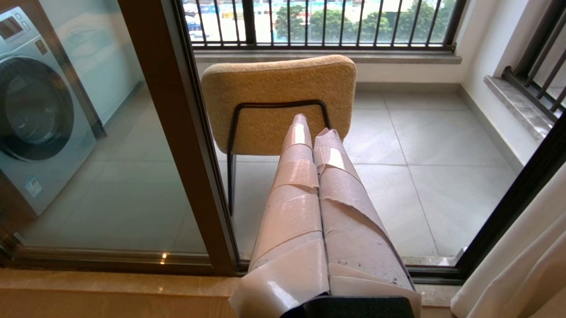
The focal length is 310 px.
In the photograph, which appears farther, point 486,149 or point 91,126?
point 486,149

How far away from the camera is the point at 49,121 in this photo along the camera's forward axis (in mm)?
789

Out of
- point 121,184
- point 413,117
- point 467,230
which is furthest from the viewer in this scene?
point 413,117

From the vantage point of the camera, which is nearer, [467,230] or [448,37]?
[467,230]

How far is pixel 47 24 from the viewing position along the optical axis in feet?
2.032

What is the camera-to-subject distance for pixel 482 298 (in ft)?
2.832

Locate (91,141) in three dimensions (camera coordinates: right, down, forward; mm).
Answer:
(-529, -49, 835)

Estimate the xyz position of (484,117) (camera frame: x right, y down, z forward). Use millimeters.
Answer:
(1338, -277, 1975)

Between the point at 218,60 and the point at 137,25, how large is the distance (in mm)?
1778

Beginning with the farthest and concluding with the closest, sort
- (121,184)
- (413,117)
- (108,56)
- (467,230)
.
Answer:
(413,117) > (467,230) > (121,184) > (108,56)

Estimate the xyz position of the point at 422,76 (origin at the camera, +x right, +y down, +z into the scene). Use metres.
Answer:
(1.060, -0.622, 2.275)

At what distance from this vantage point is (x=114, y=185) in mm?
960

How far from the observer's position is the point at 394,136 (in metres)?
1.939

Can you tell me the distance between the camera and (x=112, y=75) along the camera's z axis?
27.18 inches

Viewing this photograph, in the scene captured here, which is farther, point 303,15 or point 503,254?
point 303,15

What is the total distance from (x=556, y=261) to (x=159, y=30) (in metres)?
1.010

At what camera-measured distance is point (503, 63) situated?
1.875 metres

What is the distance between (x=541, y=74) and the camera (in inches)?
68.49

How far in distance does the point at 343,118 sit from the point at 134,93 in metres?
0.769

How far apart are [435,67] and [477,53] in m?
0.272

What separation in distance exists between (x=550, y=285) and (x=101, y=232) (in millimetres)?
1420

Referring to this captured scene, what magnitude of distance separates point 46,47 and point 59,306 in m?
1.037

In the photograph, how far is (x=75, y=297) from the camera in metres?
1.191
